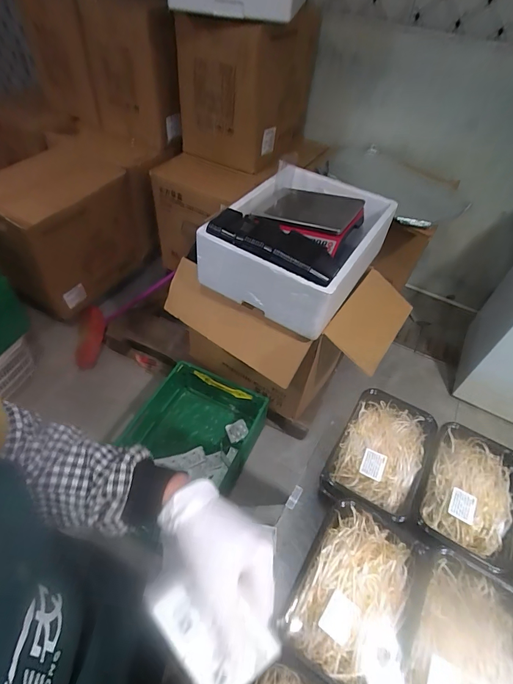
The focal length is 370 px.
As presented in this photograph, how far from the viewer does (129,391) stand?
1701 mm

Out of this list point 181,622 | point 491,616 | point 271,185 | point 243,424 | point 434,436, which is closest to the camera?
point 181,622

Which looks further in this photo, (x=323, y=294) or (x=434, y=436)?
(x=323, y=294)

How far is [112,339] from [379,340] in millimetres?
1149

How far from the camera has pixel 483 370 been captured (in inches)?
62.90

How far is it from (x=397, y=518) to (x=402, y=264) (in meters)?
1.419

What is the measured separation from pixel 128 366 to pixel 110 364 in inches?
4.03

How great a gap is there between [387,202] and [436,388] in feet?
3.309

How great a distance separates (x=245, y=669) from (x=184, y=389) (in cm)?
139.0

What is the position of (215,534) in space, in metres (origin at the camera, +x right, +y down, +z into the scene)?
(-0.033, 0.154, 0.297)

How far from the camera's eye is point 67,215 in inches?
54.51

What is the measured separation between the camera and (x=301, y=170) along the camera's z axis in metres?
1.271

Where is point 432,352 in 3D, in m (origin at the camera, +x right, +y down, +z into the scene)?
(0.913, 0.055, 1.923)

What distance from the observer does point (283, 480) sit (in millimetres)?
1397

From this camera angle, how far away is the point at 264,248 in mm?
955

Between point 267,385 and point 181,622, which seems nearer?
point 181,622

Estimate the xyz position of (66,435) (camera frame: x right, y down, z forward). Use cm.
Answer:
(-18.6, 9.1, 36.2)

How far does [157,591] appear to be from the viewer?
0.299 m

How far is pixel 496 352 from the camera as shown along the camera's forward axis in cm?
150.5

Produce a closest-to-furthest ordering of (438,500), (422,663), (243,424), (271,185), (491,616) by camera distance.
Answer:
(422,663) → (491,616) → (438,500) → (271,185) → (243,424)

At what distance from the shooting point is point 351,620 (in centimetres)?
40.2

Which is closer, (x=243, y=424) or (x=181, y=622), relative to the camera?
(x=181, y=622)

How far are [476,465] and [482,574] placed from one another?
0.141m
